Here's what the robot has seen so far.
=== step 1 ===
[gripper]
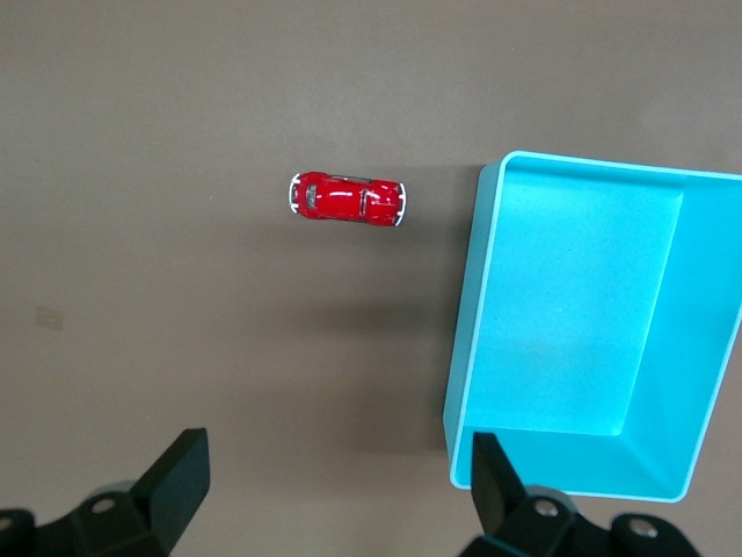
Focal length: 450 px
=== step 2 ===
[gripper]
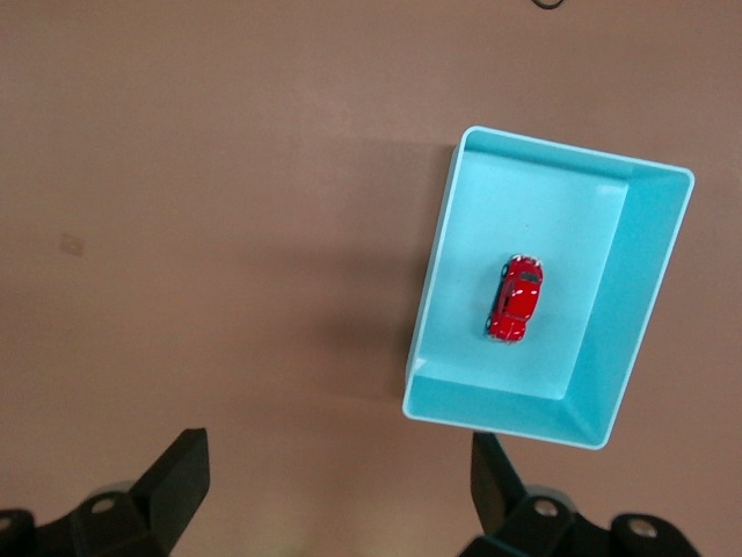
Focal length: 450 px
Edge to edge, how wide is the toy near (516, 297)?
4.8 cm
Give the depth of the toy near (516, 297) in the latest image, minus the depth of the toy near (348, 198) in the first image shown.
9.9 cm
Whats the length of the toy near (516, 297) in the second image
10.8 cm
